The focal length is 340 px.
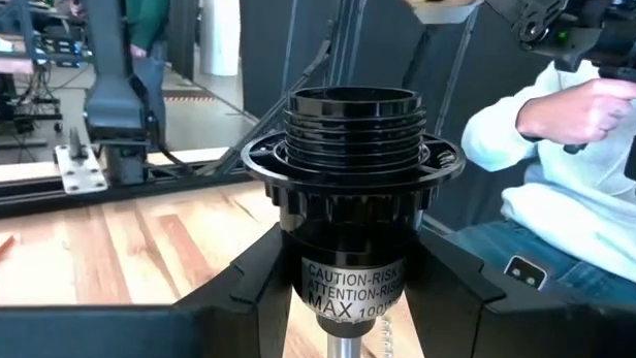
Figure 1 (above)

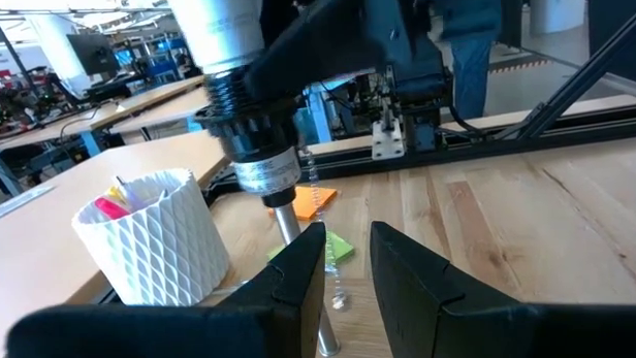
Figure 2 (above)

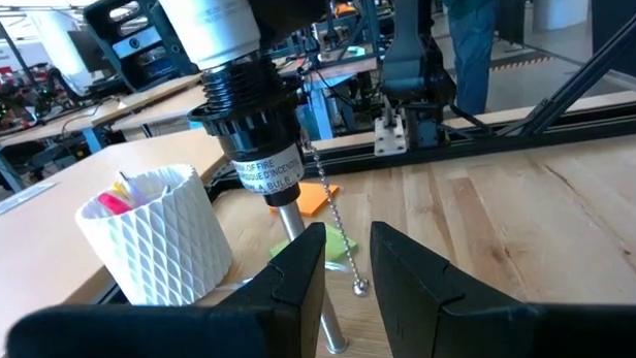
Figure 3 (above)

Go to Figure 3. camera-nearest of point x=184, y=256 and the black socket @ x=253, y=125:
black socket @ x=253, y=125
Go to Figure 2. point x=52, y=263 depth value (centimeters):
54
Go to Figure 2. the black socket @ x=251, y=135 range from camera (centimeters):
16
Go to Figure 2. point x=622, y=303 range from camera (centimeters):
24
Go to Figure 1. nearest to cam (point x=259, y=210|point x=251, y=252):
point x=251, y=252
